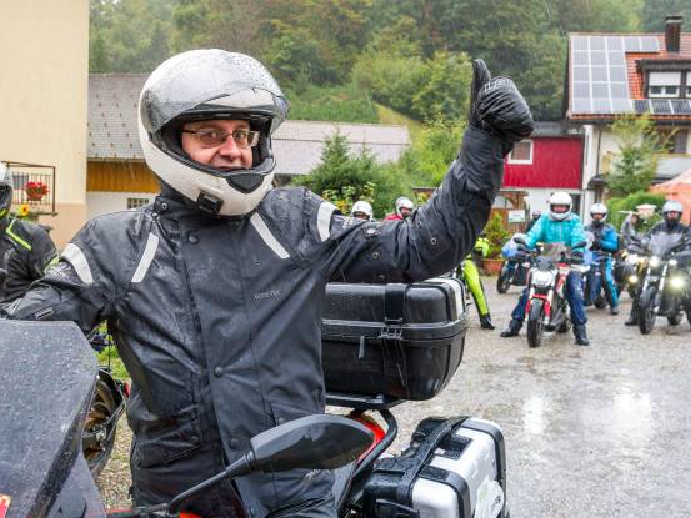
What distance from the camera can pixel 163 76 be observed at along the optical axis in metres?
2.17

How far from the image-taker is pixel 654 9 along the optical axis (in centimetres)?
6725

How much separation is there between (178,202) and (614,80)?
130ft

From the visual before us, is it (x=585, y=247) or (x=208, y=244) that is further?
(x=585, y=247)

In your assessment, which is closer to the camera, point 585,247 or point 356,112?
point 585,247

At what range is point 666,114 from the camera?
35.2 m

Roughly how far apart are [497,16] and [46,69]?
54480 mm

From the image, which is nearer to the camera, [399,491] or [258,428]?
[258,428]

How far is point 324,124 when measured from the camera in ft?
150

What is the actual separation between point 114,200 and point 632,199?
825 inches

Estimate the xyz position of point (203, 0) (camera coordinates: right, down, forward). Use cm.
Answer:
(-1277, -2319, 7069)

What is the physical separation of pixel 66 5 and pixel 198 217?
17.3 meters

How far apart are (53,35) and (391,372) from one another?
1653 centimetres

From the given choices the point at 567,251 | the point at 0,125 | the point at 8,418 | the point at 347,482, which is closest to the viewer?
the point at 8,418

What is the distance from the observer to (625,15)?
71.4 metres

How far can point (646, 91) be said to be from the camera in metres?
36.9

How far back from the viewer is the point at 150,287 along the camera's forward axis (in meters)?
2.09

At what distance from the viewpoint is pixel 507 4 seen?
6494 centimetres

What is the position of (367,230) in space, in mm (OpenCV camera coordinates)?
(68, -87, 2376)

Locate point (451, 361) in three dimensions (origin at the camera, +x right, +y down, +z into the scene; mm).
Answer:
(414, 399, 3063)

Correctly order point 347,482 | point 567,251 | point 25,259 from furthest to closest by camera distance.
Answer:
point 567,251, point 25,259, point 347,482

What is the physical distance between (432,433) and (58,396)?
1575 mm

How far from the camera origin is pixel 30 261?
197 inches
